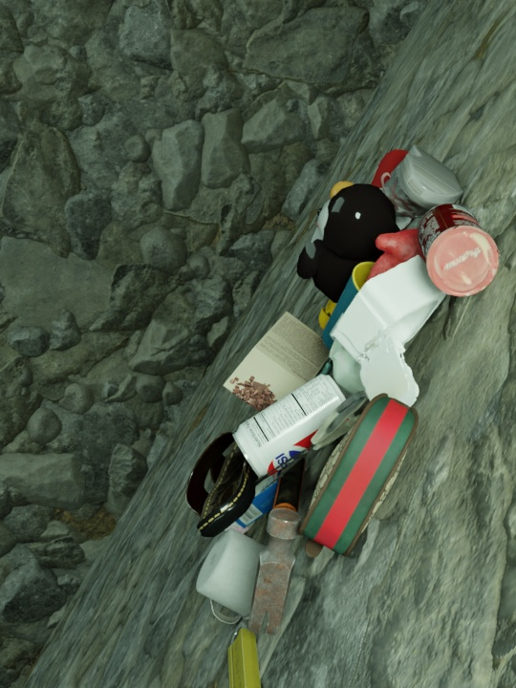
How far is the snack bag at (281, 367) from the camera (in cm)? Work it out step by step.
Endpoints: (312, 329), (248, 404)
Real size ≈ 14.3 cm
Size in pixels = √((312 - 248)² + (404 - 329)²) = 99 px
Focal length ≈ 880 px
Distance = focal length × real size / size in pixels = 880 × 14.3 / 99 = 127.1 cm
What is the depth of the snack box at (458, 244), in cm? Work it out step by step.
Endpoints: (457, 204), (457, 297)
Real size ≈ 9.6 cm
Size in pixels = 297 - 204 = 93 px
Distance = focal length × real size / size in pixels = 880 × 9.6 / 93 = 90.8 cm
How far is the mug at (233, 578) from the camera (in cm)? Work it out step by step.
Endpoints: (249, 537), (218, 604)
Real size ≈ 8.6 cm
Size in pixels = √((249 - 218)² + (604 - 537)²) = 74 px
Distance = focal length × real size / size in pixels = 880 × 8.6 / 74 = 102.3 cm
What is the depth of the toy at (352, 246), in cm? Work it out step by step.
Endpoints: (383, 192), (313, 284)
Real size ≈ 15.5 cm
Size in pixels = √((383 - 313)² + (284 - 192)²) = 116 px
Distance = focal length × real size / size in pixels = 880 × 15.5 / 116 = 117.6 cm
